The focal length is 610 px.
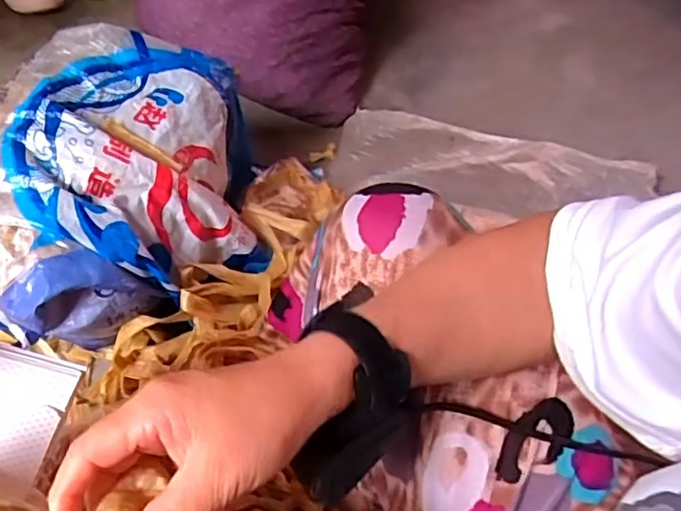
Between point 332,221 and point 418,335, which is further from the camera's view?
point 332,221

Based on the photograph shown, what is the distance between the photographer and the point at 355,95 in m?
1.252

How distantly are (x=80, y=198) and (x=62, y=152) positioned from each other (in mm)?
65

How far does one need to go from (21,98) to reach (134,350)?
349 mm

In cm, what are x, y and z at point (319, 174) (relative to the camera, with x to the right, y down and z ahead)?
(-4.4, -13.5, 103.7)

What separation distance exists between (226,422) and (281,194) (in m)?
0.687

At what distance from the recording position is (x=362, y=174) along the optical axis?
1.091 meters

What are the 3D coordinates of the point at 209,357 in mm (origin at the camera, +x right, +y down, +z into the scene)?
(-143, 109, 647)

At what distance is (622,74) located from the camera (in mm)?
1619

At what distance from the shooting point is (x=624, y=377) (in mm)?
358

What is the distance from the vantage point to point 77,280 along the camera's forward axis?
23.77 inches

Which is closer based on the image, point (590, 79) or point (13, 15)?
point (13, 15)

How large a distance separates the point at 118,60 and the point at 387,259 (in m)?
0.530

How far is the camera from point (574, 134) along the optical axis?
1443 mm

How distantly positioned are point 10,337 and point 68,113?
0.987ft

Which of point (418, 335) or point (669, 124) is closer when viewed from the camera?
point (418, 335)

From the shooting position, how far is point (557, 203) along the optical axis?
3.717ft

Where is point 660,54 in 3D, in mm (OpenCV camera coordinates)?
(749, -494, 1714)

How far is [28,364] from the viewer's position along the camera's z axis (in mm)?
365

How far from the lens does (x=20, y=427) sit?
1.109 feet

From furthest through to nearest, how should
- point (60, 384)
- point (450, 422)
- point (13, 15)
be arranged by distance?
point (13, 15), point (450, 422), point (60, 384)

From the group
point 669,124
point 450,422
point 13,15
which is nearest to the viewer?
point 450,422

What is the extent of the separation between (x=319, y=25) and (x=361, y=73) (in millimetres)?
145
